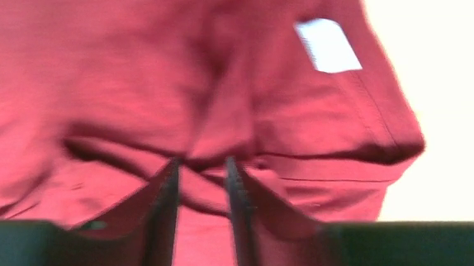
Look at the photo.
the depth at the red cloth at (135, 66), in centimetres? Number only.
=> 14.3
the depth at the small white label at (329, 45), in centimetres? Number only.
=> 14.7
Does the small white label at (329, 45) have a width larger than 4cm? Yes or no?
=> No.
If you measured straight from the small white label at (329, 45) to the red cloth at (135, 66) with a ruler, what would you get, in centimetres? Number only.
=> 8.9
